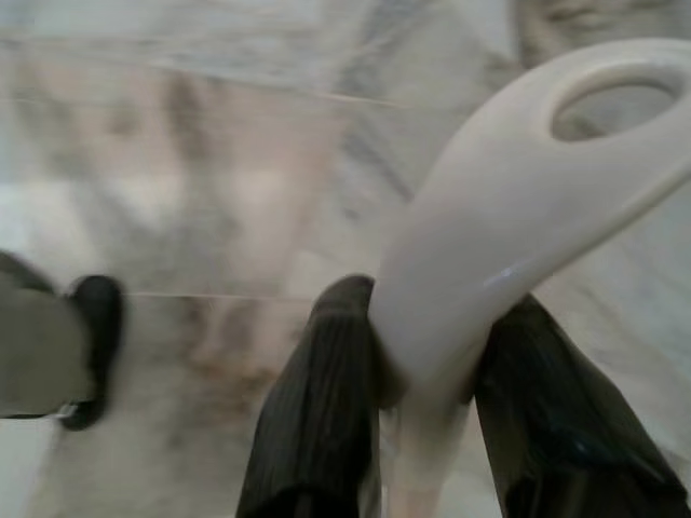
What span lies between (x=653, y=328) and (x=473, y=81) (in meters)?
0.67

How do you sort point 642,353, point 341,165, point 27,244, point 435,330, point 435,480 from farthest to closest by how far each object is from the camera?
point 642,353, point 341,165, point 27,244, point 435,480, point 435,330

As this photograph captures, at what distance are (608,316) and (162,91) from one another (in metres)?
0.94

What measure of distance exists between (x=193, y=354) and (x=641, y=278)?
3.032 feet

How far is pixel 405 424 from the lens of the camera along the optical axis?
0.09 m

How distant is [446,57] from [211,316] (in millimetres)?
643

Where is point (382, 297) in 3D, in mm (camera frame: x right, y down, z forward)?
(6, 7, 72)

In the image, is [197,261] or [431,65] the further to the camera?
[431,65]

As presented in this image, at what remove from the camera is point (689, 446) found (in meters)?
1.02

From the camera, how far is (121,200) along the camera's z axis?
1.975 feet

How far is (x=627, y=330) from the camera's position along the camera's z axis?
0.94 metres

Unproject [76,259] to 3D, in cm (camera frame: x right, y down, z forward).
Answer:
(-35.8, 0.3, 58.5)

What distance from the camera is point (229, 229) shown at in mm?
642

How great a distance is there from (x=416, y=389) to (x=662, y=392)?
3.886 ft

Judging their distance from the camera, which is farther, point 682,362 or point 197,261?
point 682,362

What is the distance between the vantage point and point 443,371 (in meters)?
0.07

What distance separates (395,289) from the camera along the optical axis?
0.07 metres

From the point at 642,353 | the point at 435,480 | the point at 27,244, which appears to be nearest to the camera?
the point at 435,480

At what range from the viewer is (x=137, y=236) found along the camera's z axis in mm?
608

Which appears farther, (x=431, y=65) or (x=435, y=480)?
(x=431, y=65)

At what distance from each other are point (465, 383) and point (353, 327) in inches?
1.03

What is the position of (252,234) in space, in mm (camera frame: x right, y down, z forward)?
(-136, -33, 651)

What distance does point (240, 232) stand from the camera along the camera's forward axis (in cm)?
64.6
